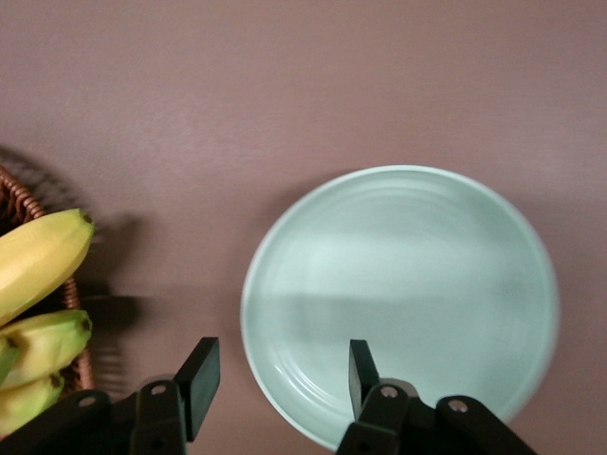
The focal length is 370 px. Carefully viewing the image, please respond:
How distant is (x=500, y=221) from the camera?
23.1 cm

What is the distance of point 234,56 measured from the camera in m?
0.236

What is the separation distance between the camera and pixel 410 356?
261 mm

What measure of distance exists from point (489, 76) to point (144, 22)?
0.739 feet

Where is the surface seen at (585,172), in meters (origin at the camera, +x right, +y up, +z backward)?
(0.188, 0.039, -0.245)

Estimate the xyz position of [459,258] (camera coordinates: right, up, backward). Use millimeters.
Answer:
(104, -18, -250)

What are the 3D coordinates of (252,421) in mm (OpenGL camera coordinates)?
(-41, -143, -276)

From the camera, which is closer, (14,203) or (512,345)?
(14,203)

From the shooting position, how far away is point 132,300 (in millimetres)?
262

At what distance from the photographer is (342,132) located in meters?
0.243

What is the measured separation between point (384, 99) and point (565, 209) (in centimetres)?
14.5

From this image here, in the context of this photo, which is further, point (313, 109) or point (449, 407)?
point (313, 109)

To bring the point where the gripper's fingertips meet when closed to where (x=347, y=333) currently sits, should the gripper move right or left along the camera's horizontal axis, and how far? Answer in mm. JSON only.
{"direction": "right", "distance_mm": 39}

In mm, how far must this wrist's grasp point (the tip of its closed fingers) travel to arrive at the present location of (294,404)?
105

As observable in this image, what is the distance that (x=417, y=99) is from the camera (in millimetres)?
239

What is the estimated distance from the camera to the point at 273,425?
276mm

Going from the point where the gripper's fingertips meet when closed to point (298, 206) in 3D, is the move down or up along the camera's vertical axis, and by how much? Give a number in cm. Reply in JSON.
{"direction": "up", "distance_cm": 7.8}

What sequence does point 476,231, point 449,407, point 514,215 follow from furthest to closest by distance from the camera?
point 476,231
point 514,215
point 449,407

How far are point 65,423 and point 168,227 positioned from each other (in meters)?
0.170

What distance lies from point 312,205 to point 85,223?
13.0 cm

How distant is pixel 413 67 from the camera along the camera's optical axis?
0.236m

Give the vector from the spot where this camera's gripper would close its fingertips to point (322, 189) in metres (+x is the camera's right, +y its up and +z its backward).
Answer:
(0.020, 0.088, -0.060)

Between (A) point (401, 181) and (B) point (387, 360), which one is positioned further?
(B) point (387, 360)

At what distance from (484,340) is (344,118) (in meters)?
0.181

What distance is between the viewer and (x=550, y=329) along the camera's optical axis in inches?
9.18

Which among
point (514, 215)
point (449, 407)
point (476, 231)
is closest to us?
point (449, 407)
